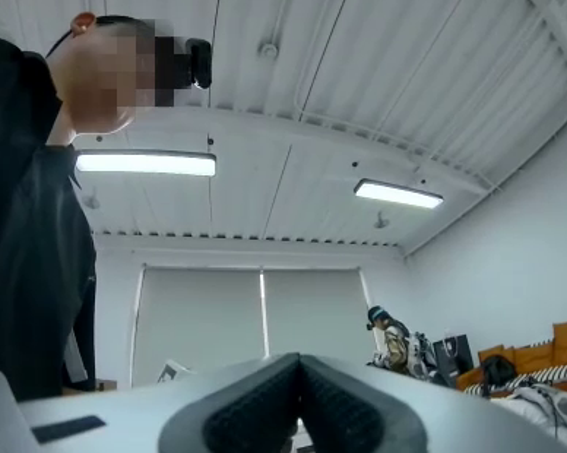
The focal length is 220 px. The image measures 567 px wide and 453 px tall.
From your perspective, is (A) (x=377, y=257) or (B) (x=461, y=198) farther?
(A) (x=377, y=257)

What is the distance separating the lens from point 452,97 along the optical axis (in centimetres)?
156.5

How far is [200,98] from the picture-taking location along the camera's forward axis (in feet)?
5.26

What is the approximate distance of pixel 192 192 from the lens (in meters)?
2.46

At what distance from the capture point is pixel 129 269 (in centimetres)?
285.7

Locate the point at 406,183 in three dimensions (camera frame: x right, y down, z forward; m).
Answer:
(1.552, -0.577, 2.542)

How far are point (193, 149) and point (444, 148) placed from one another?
2.63 metres

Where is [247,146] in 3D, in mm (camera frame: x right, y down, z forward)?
(-339, -745, 2032)

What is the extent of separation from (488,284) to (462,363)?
124.2 cm

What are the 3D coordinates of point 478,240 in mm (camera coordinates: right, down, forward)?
(2896, 147, 2570)

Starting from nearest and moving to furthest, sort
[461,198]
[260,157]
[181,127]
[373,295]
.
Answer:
[181,127], [260,157], [461,198], [373,295]

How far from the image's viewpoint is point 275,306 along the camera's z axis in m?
3.22

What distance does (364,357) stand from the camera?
9.726 feet

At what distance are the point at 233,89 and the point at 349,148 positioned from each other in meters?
1.08

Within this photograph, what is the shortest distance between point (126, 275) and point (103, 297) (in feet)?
1.49

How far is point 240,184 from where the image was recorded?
2.43 m

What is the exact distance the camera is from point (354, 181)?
2.51 meters

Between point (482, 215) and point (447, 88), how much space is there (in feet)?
6.98

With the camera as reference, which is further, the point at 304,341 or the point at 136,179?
the point at 304,341

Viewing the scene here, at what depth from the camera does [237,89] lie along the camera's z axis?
5.188 ft

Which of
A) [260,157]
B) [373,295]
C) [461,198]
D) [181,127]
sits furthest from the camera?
[373,295]

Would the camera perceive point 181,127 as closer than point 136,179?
Yes

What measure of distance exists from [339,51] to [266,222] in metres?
2.20
